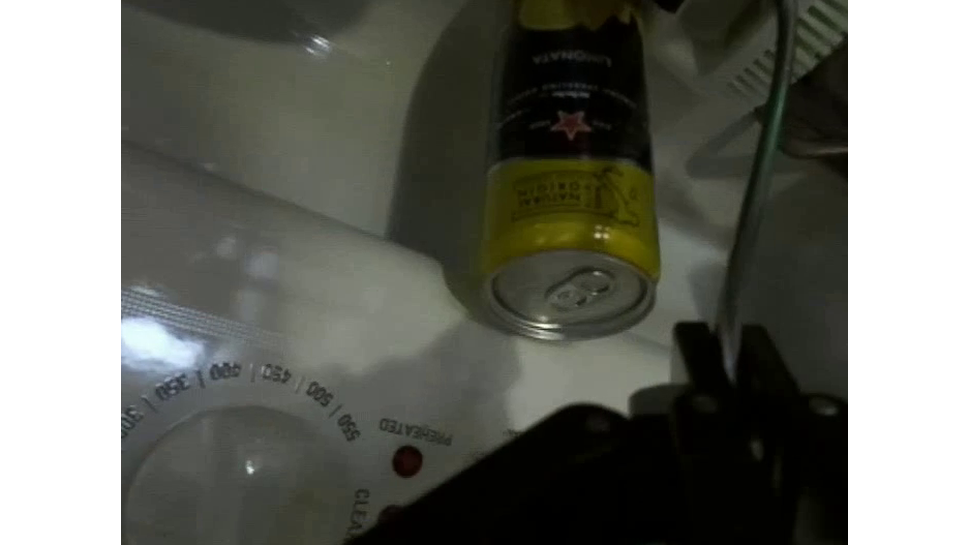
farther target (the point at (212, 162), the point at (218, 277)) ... The point at (212, 162).
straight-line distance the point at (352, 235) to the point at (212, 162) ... 3 inches.
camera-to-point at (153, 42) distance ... 11 inches.
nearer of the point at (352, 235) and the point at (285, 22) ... The point at (352, 235).
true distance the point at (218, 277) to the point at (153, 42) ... 5 inches.
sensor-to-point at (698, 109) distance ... 14 inches.
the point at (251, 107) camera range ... 12 inches.
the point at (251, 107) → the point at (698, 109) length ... 8 inches.
